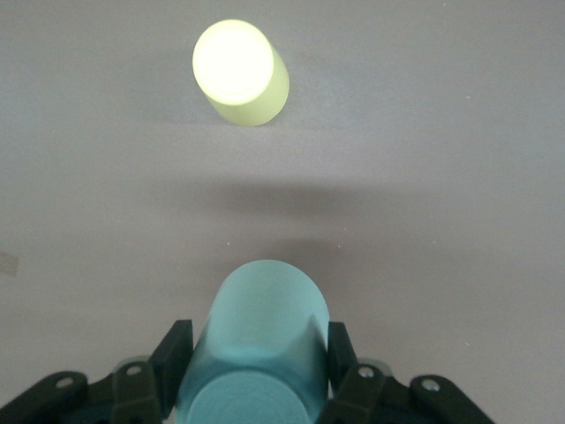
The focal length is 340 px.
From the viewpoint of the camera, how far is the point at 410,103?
31.2 cm

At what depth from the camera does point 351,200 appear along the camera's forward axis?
32.9 centimetres

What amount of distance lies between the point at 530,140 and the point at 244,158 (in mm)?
268

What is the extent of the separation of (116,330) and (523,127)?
45.2 centimetres

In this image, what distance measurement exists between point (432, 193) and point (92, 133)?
1.082 ft

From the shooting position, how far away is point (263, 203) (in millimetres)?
332

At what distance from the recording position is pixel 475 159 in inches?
12.58

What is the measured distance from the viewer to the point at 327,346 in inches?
5.85

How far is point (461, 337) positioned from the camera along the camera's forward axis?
35.3 centimetres

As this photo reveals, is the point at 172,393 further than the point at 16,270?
No

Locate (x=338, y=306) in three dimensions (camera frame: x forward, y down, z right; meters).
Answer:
(0.349, 0.095, 0.055)

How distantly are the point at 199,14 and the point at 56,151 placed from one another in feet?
0.62

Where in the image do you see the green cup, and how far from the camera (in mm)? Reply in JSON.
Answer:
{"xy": [256, 345], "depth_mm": 124}

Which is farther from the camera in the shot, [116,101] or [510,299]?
[510,299]

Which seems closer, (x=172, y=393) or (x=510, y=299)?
(x=172, y=393)

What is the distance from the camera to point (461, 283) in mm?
342

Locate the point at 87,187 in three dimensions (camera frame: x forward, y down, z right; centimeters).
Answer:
(33.3, -2.5, -19.3)

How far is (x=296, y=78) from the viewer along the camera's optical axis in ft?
1.02
